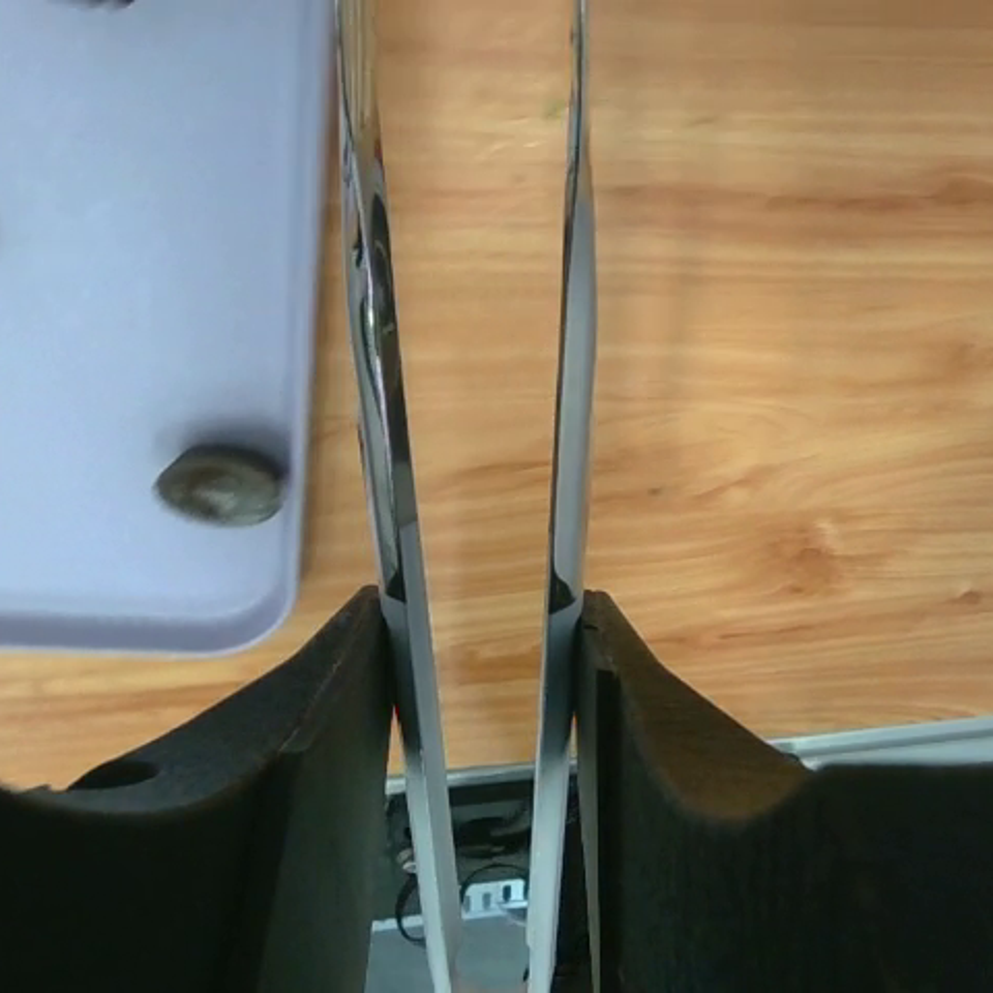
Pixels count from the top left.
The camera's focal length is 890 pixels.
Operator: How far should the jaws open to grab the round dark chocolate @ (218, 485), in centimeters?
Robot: 2.5
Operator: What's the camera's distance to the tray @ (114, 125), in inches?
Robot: 8.5
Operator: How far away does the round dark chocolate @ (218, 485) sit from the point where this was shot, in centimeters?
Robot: 26.5
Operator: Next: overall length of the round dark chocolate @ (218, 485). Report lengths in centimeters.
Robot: 3.5
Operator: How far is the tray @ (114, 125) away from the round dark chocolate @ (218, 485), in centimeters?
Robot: 10.1
